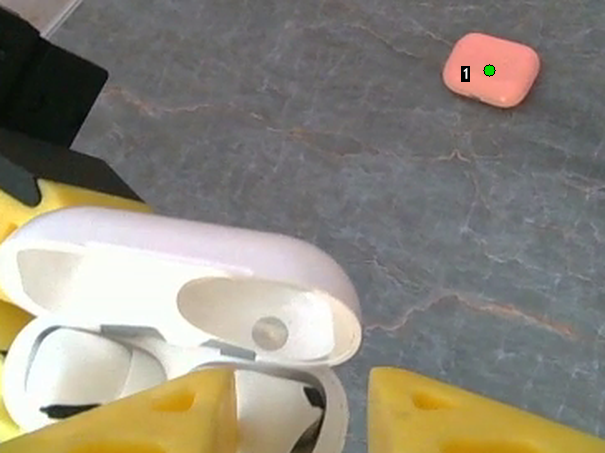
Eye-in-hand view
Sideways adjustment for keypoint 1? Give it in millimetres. Measured left/right from the fingertips, keypoint 1 sits 125 millimeters to the right.
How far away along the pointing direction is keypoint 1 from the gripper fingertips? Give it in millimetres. The forward distance from the fingertips along the approach axis to keypoint 1 is 341 millimeters.
